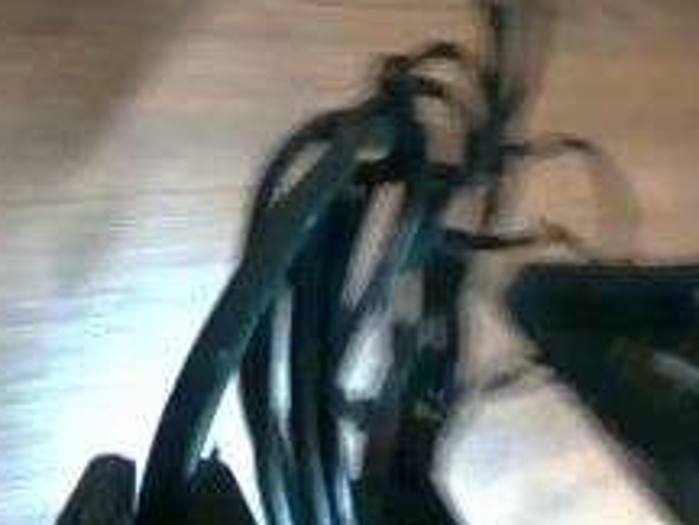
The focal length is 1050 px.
Q1. Q: distance between the point at (182,147) and the point at (166,215)? In m, please.
A1. 0.025 m

Q2. Roughly how far is the point at (40,134) from the point at (169,27) in the actual scene? In m, please.
A2. 0.063 m

Q3. The point at (40,481) is how far from the point at (668,176)? In m, please.
A3. 0.383 m

Q4. By what amount is the point at (668,176) deeper than the point at (169,27)? In m, please.
A4. 0.230 m

Q5. what is distance of the point at (166,215) to the camera
In m, please.
A5. 0.379 m

